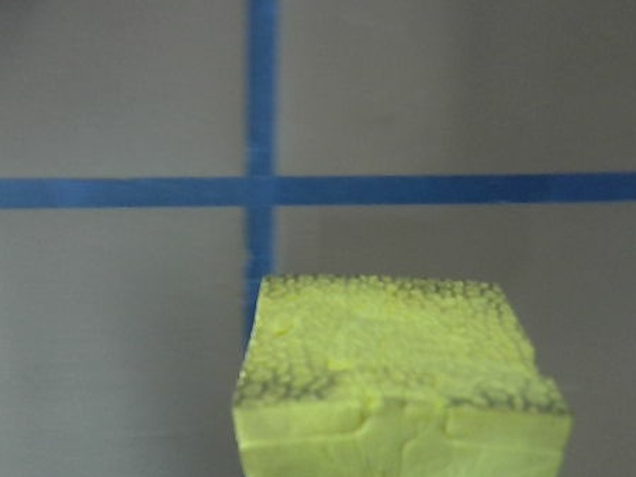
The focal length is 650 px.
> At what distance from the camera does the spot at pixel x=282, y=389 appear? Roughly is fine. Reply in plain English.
11 cm from the camera.
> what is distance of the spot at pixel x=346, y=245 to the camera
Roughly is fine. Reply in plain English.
22 cm, roughly.
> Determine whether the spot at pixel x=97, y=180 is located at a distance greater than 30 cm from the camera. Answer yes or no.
no
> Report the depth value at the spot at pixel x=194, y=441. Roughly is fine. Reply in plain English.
Roughly 23 cm.
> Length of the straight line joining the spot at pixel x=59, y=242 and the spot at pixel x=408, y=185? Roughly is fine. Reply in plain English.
Estimated: 12 cm.
